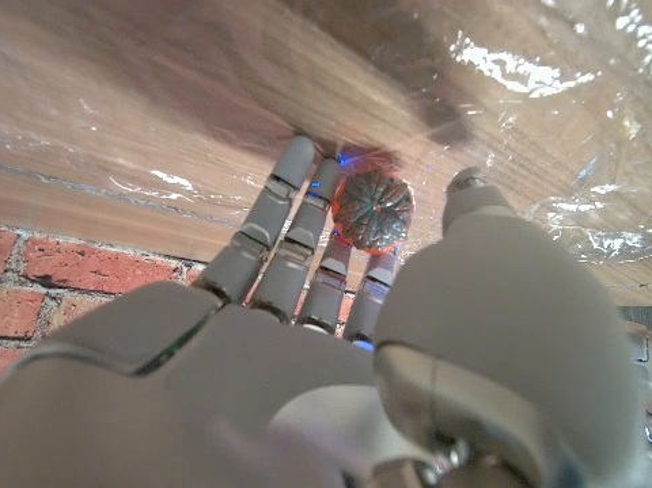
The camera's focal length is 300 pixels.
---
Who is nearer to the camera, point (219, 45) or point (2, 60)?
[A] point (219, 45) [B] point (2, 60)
A
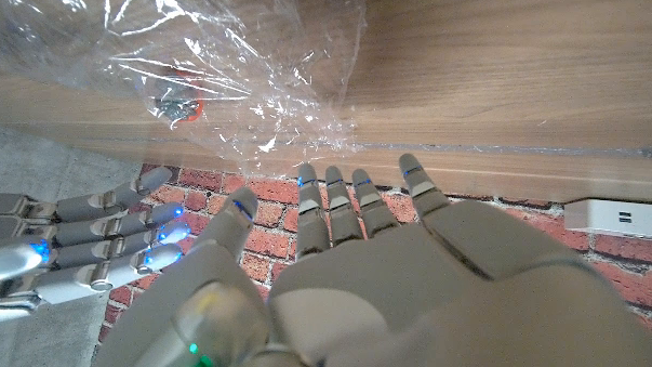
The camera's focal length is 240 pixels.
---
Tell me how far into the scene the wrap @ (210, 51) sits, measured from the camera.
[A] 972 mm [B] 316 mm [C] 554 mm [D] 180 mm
D
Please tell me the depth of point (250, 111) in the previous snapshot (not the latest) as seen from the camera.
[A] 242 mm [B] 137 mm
B
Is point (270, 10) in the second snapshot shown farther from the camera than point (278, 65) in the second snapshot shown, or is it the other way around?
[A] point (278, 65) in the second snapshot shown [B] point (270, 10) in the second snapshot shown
A
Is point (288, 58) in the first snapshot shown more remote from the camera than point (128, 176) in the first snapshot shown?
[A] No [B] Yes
A
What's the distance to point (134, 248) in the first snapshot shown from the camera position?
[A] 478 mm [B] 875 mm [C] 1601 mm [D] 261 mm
A
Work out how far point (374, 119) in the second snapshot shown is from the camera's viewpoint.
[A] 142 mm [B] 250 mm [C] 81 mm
B
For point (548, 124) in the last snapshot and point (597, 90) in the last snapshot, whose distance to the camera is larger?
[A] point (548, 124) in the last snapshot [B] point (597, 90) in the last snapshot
A
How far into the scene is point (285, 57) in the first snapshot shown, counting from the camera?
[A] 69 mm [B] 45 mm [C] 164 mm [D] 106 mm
D
